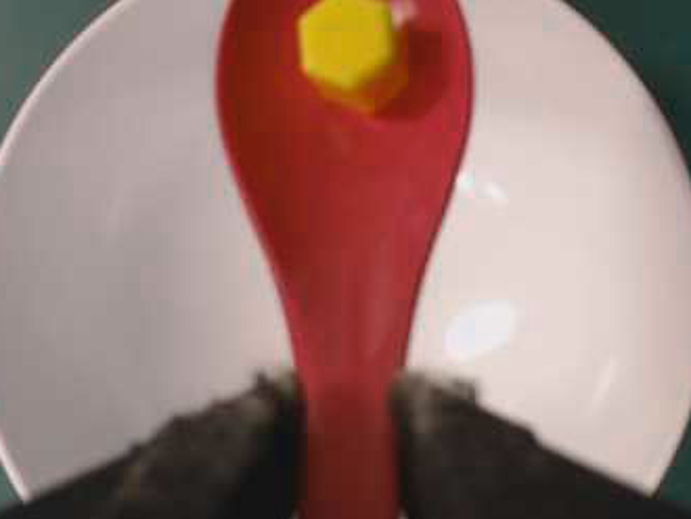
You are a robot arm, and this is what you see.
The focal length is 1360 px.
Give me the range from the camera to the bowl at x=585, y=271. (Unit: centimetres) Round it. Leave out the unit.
31
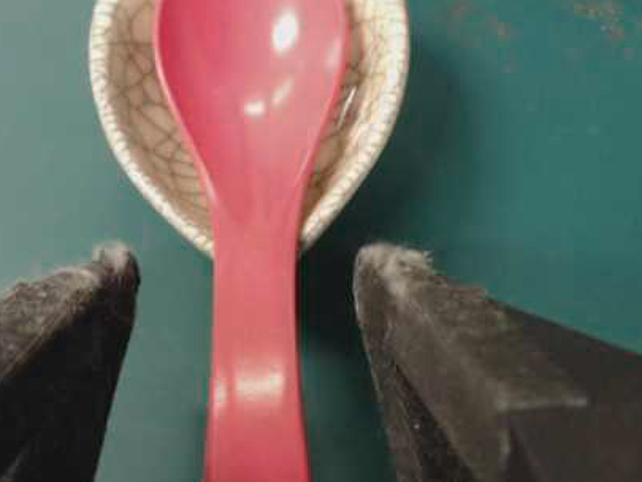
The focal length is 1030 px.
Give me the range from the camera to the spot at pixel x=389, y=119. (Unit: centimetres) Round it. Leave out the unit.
20
